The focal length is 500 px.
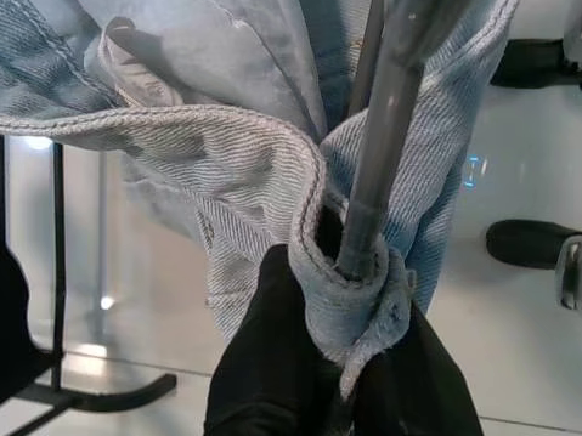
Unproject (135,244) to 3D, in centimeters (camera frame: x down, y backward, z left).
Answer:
(4.4, -81.7, 26.0)

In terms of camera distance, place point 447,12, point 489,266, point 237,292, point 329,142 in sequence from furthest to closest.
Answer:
point 489,266
point 237,292
point 329,142
point 447,12

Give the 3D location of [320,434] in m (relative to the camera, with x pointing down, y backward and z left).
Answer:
(0.030, -0.068, -0.004)

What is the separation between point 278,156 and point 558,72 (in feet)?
2.039

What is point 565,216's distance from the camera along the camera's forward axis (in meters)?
0.651

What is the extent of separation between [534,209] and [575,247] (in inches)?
10.55

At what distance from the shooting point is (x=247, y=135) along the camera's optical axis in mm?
89

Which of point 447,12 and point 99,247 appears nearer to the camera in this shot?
point 447,12

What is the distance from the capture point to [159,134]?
0.097 m

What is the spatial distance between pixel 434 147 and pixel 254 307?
0.048 metres

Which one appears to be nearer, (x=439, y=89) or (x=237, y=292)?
(x=439, y=89)

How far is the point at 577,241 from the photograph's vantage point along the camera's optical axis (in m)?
0.409

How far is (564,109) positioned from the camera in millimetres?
633

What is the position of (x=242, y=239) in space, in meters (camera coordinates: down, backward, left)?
(0.005, -0.122, 0.012)

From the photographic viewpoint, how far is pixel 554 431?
0.688 metres

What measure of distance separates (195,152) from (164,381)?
2.613ft

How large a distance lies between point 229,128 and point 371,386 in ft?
0.167

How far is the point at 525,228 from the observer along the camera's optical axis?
2.075 feet

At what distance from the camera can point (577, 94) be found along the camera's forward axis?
62.9cm

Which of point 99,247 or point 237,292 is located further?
point 99,247

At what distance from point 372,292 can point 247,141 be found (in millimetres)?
41

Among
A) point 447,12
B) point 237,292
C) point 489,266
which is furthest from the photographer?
point 489,266

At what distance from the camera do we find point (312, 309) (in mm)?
66
